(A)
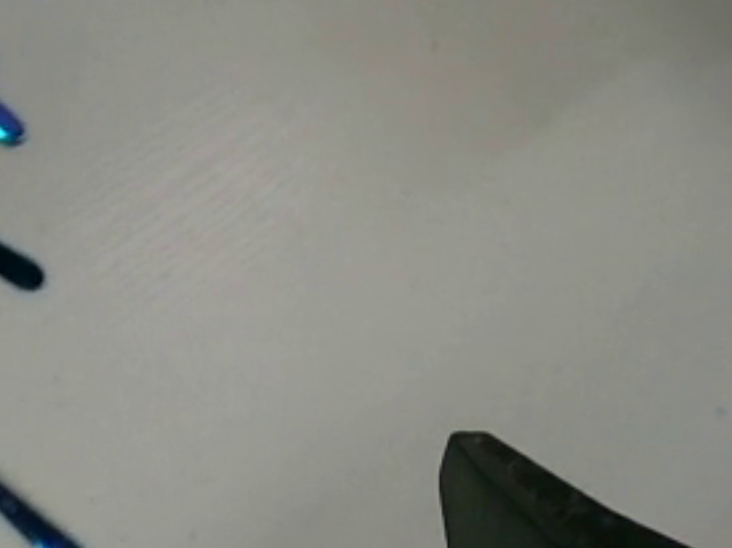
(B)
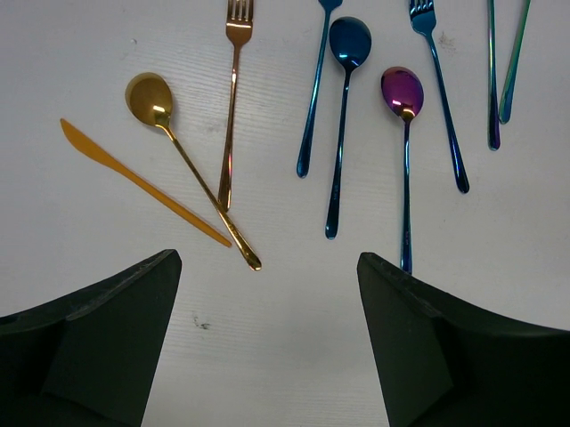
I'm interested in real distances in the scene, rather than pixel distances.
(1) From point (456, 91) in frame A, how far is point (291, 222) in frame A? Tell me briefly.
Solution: Close to 9.0 centimeters.
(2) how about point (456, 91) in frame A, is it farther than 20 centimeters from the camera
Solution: yes
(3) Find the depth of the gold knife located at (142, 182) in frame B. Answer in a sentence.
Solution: I'd estimate 31.5 centimeters.
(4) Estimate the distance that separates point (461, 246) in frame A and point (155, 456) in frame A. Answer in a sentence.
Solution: The distance is about 14.7 centimeters.
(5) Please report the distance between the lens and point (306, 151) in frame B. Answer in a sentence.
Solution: That's 32.5 centimeters.
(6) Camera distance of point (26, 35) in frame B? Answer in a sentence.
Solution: The camera is 29.9 centimeters from point (26, 35) in frame B.
